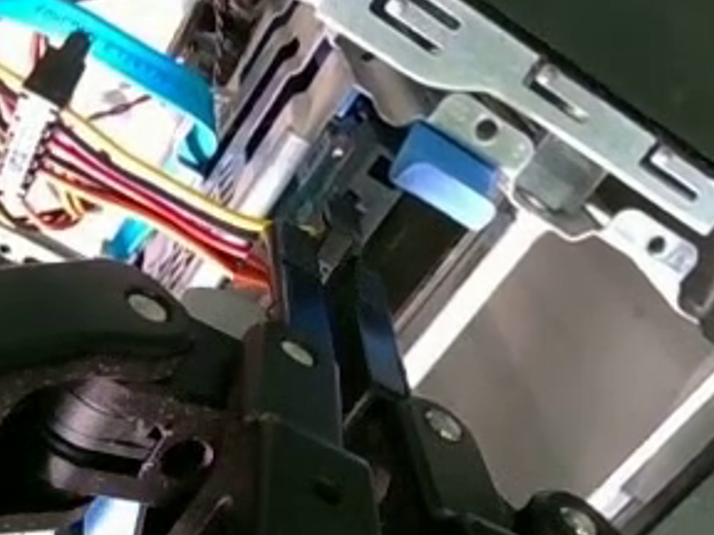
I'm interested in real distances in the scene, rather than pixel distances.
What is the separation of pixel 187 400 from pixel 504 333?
18.8 cm

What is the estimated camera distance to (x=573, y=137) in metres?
0.15

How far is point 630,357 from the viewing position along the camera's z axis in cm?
22.3

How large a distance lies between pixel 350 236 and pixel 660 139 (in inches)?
1.94

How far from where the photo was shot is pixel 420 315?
0.18 m

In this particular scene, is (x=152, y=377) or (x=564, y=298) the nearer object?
(x=152, y=377)

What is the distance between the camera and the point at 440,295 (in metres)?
0.18

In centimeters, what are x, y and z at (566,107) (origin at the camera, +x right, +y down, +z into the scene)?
(3.0, -2.3, 14.7)

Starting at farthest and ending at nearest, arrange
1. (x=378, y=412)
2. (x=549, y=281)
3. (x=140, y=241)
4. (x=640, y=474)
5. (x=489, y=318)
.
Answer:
1. (x=489, y=318)
2. (x=549, y=281)
3. (x=140, y=241)
4. (x=640, y=474)
5. (x=378, y=412)

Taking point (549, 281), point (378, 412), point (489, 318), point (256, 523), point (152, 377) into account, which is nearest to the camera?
point (256, 523)

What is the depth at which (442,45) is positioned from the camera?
0.14m

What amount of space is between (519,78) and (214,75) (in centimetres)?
13.8

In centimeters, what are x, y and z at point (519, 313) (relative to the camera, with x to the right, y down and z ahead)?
(4.6, 1.4, 28.5)

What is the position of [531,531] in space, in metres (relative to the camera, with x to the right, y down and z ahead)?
(0.021, 0.032, 0.118)

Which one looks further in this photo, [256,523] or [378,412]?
[378,412]

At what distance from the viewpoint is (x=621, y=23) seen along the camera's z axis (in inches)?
5.46

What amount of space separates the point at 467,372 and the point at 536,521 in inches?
6.95

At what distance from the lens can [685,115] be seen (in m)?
0.14

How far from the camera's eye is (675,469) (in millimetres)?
178

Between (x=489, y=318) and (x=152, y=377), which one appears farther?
(x=489, y=318)

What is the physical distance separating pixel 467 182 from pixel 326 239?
0.02 metres

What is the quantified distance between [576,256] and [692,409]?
99mm

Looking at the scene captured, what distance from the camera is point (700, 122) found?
0.15m
